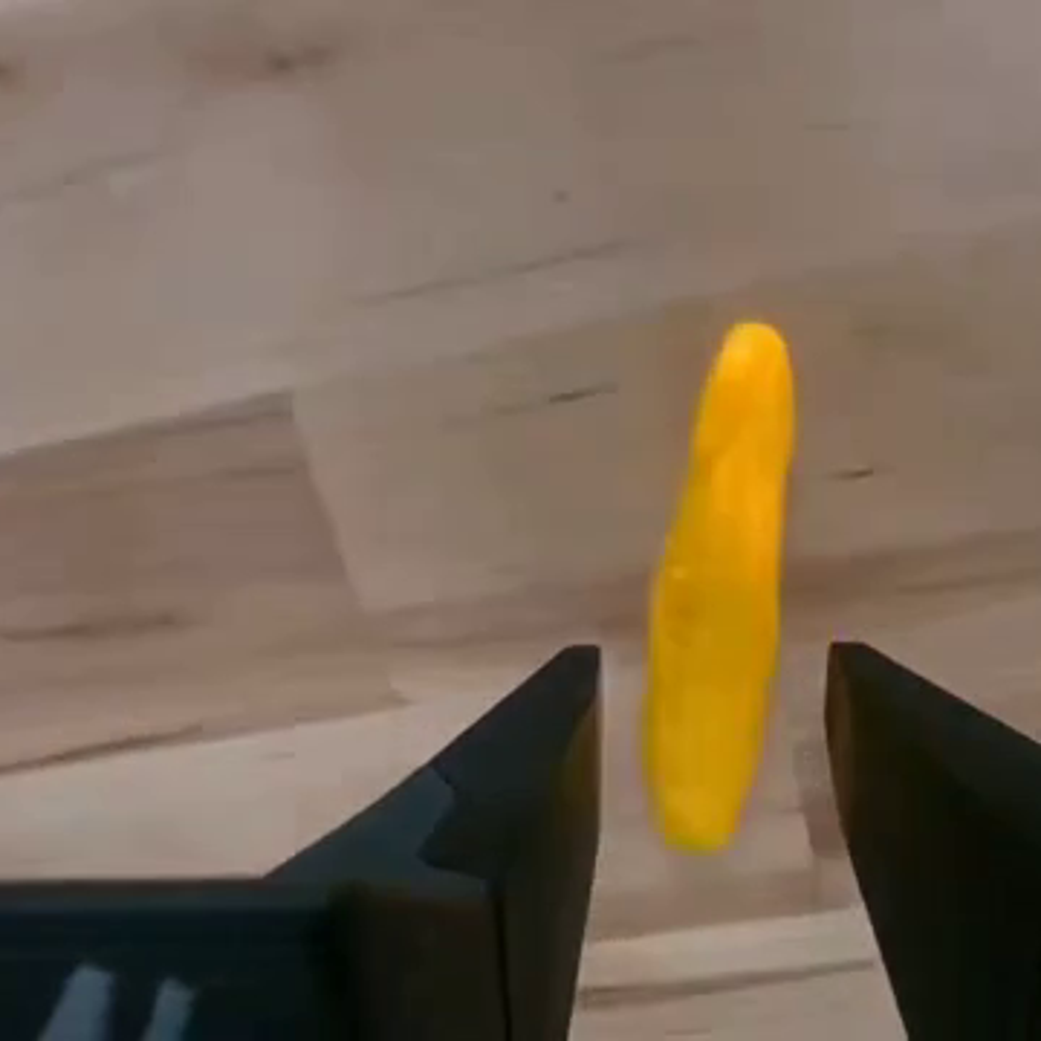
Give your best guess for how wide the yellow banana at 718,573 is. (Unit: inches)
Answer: About 0.5 inches.
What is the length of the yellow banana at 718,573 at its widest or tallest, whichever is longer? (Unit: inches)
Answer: About 2.5 inches.
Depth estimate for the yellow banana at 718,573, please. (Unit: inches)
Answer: About 4.1 inches.
